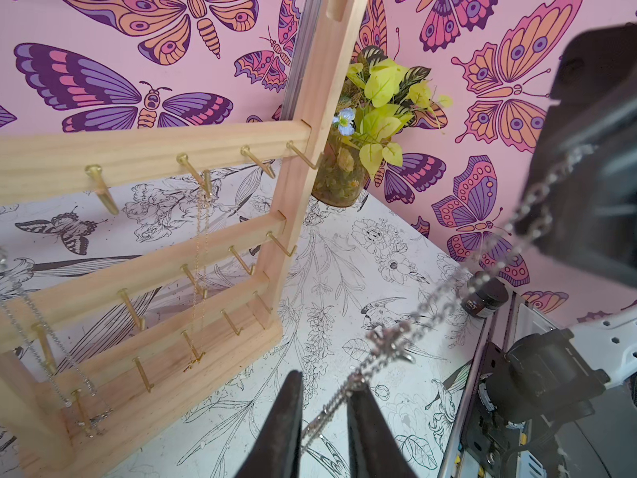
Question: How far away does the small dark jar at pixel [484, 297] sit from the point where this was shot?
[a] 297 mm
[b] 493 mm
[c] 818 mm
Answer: b

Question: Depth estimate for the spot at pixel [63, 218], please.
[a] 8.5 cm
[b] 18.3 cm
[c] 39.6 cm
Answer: c

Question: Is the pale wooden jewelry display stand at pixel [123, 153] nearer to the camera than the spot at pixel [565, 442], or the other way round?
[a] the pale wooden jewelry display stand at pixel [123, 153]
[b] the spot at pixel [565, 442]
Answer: a

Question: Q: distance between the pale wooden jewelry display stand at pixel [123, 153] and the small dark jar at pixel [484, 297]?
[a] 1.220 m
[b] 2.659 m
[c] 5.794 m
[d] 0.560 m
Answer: d

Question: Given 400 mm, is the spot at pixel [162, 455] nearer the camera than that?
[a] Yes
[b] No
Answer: a

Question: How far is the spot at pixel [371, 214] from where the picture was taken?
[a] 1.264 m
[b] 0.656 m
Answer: b

